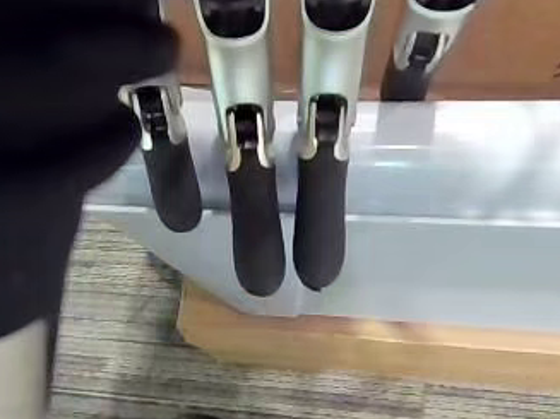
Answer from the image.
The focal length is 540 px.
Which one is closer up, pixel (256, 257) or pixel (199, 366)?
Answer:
Pixel (256, 257)
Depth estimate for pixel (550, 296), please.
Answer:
~0.295 meters
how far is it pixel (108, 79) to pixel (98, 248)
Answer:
~0.674 meters
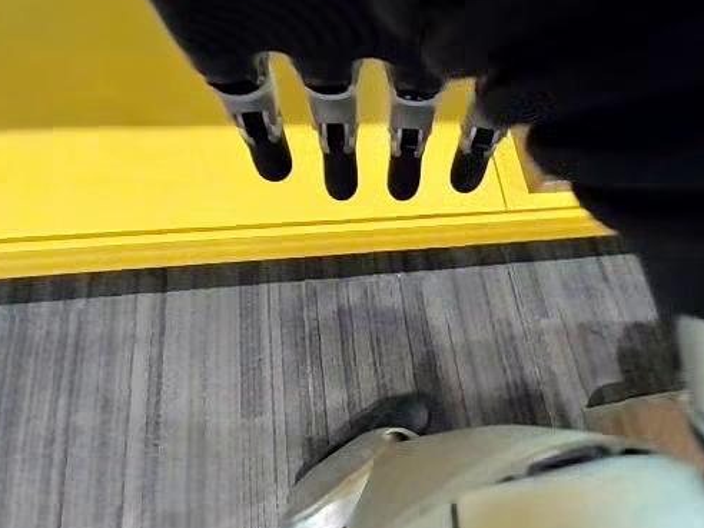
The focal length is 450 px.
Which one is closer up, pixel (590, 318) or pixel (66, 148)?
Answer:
Pixel (66, 148)
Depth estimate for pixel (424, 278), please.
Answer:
~0.656 meters
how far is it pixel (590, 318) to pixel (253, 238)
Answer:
~0.479 meters
